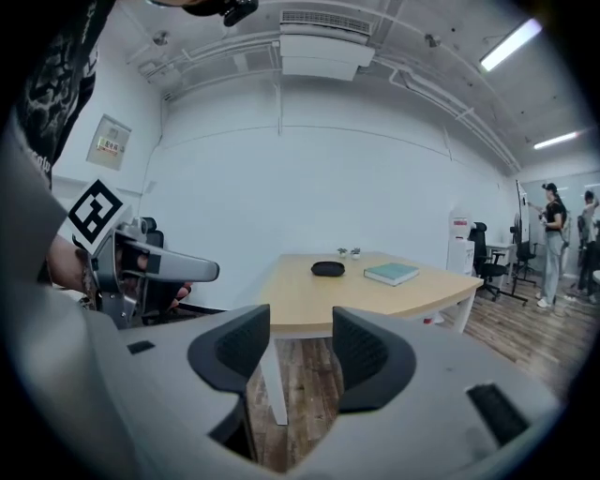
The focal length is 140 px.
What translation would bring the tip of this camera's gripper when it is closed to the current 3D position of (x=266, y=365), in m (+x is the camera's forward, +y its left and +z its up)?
(0.238, 0.097, -0.358)

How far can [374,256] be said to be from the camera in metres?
1.125

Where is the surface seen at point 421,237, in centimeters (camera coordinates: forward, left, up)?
(144.0, -152.5, -3.0)

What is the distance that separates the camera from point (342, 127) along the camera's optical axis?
4.499ft

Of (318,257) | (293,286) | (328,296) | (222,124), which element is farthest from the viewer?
(222,124)

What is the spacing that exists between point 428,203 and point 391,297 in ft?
5.976

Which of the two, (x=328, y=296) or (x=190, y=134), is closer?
(x=328, y=296)

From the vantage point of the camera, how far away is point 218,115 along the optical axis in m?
1.314

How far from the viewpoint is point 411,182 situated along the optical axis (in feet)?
4.637

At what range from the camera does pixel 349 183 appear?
54.52 inches

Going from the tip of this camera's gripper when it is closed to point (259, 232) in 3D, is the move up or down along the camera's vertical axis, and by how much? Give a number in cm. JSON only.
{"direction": "up", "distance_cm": 8.5}

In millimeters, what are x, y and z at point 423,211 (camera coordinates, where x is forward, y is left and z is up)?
(1430, -1564, 302)

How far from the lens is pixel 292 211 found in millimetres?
1370

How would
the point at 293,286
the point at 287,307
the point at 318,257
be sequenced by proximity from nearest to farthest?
1. the point at 287,307
2. the point at 293,286
3. the point at 318,257

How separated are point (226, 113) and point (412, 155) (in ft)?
8.066

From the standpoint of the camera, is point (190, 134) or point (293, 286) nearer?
point (293, 286)

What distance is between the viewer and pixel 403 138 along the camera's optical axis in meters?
1.399

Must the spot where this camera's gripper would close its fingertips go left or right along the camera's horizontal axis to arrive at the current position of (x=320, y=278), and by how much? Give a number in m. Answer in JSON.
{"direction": "right", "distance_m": 0.103}

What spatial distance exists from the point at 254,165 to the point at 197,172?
0.701 meters

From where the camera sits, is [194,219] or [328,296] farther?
[194,219]

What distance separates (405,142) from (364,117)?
640mm

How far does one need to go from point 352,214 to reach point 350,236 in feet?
0.766

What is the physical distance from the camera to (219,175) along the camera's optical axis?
4.389ft

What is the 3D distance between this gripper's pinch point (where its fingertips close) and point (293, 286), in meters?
0.475

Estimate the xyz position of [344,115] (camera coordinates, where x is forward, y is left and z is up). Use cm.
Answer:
(136.9, -54.8, 145.9)

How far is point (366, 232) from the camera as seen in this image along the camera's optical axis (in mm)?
1402

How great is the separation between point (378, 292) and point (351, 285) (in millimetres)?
118
